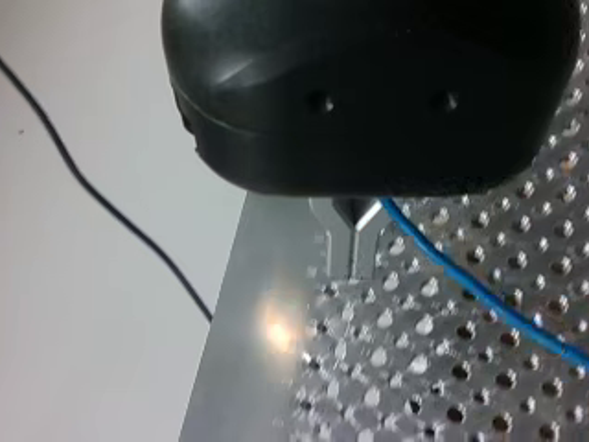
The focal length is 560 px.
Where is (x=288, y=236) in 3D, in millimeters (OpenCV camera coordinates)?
(-4, 9, 314)

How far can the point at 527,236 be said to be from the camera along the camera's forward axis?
0.928 feet

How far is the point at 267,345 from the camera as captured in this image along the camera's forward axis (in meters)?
0.29

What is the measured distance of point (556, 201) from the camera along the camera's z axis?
28.6 centimetres

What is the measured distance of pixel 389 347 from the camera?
279 mm

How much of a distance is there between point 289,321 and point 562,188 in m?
0.16

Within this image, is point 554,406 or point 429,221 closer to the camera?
point 554,406

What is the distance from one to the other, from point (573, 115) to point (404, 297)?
5.37 inches

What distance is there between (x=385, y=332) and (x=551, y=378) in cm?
7.9

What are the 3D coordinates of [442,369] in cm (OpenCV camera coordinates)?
(7.2, 7.2, 26.9)

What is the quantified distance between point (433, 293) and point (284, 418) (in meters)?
0.10

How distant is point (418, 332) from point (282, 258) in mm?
84

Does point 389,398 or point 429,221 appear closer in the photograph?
point 389,398

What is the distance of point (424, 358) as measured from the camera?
272mm

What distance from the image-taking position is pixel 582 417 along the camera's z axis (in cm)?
24.7

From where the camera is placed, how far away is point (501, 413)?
0.26 metres

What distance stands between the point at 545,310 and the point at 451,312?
0.144 ft

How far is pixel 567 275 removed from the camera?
271 mm

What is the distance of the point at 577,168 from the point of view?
0.952 feet

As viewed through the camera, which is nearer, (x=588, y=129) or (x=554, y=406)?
(x=554, y=406)

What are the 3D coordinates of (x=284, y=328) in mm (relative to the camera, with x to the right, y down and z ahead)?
(-5, 57, 294)
